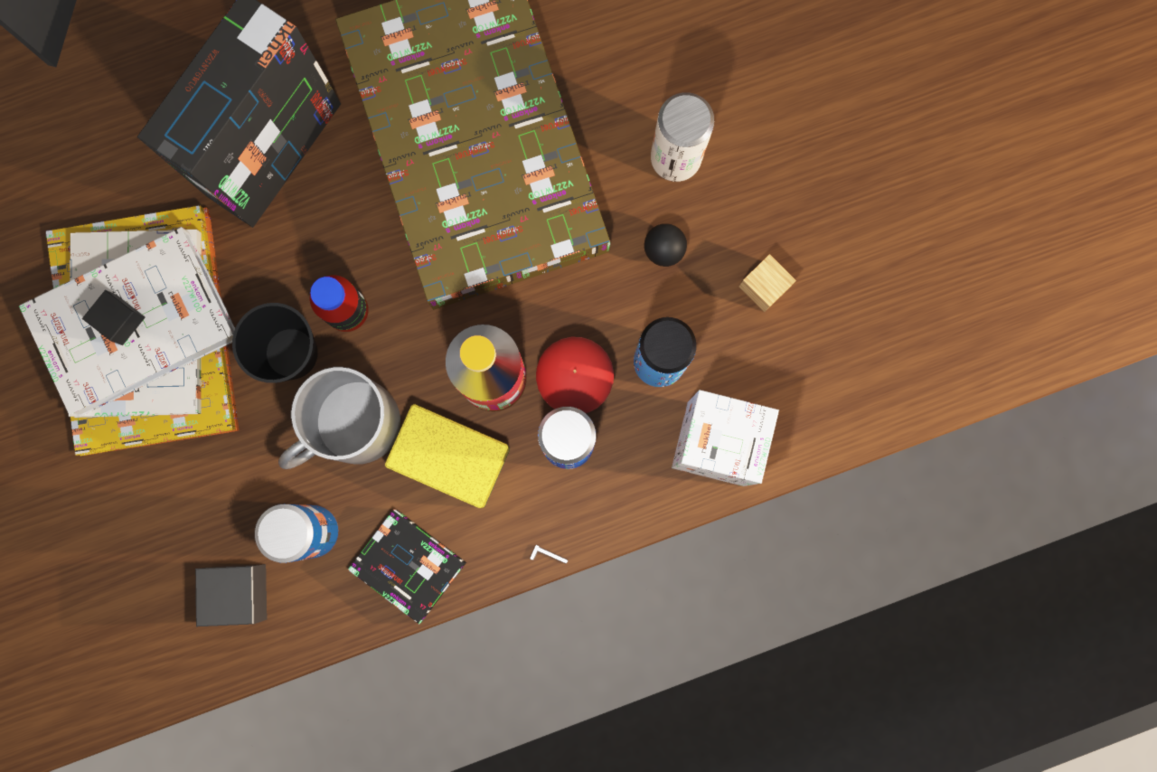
[INFO] lens-to-cube at pixel 766,283 distance: 129cm
[INFO] depth at the box at pixel 725,438: 119cm
[INFO] depth of the point at 424,575: 128cm
[INFO] straight-line distance the box at pixel 725,438 to the sponge at pixel 447,456: 28cm
[INFO] the sponge at pixel 447,456 z-depth: 127cm
